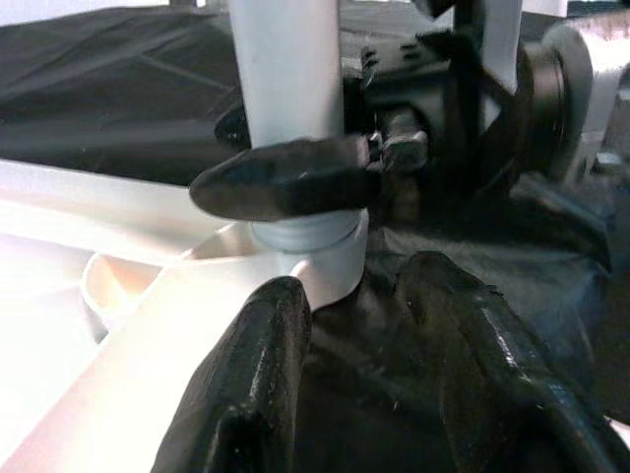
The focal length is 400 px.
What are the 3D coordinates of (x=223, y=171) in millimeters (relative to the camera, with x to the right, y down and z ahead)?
(-29, -19, 122)

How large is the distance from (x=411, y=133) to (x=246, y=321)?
2.92 inches

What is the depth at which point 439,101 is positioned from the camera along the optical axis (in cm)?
11.9

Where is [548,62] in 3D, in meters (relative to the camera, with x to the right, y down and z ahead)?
(0.072, -0.054, 0.125)

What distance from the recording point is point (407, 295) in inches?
3.79

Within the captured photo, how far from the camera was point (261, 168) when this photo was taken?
0.117 meters

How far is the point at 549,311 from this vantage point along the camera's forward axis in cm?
16.8

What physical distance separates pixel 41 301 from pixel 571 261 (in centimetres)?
24.2

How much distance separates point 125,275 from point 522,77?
16.2cm

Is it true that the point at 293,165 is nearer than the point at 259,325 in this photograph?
No

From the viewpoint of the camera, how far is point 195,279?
0.154 m

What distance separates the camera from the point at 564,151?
13.1 cm

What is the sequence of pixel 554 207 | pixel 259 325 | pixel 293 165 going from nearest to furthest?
pixel 259 325 → pixel 293 165 → pixel 554 207

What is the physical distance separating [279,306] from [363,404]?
0.081 metres

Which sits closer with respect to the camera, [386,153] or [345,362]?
[386,153]

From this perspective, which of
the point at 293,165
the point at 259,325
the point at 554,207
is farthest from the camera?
the point at 554,207

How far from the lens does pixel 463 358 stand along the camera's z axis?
0.223 ft

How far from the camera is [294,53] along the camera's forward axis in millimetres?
119

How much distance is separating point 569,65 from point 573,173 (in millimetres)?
35

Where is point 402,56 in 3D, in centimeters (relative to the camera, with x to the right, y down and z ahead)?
(2.8, -6.0, 13.4)

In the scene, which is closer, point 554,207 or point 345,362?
point 345,362

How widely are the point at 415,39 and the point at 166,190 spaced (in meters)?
0.132

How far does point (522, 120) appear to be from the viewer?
0.388 ft
